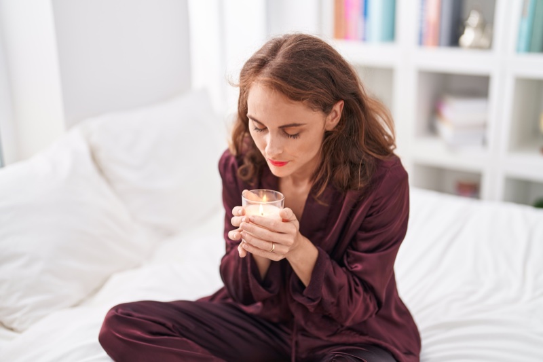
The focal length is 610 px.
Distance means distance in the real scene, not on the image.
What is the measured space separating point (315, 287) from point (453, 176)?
6.98ft

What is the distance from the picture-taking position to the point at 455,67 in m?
2.70

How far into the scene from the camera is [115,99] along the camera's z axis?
84.3 inches

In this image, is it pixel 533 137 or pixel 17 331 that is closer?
pixel 17 331

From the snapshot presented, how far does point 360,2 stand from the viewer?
2.92m

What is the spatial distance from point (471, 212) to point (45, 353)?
142 cm

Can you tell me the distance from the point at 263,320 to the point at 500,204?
1.15m

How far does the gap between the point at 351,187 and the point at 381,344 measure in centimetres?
35

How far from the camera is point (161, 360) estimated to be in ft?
4.12

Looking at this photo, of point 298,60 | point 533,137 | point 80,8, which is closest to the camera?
point 298,60

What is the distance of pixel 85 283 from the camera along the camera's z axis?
1664 millimetres

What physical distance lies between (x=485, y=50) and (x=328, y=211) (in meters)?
1.67

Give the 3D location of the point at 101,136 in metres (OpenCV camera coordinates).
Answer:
(-0.53, -0.14, 1.92)

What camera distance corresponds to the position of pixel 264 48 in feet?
4.08

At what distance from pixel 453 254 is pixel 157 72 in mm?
1247

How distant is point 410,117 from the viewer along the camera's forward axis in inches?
114

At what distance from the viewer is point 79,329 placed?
4.58 ft

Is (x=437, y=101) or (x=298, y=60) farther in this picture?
(x=437, y=101)

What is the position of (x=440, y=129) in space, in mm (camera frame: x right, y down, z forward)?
(801, -244, 2904)

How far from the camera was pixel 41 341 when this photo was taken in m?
1.40

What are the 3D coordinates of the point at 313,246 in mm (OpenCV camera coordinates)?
(85, 133, 1244)

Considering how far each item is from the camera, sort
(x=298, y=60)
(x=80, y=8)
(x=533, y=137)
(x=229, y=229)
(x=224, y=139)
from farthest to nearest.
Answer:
(x=533, y=137)
(x=224, y=139)
(x=80, y=8)
(x=229, y=229)
(x=298, y=60)

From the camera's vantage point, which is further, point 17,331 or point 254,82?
point 17,331
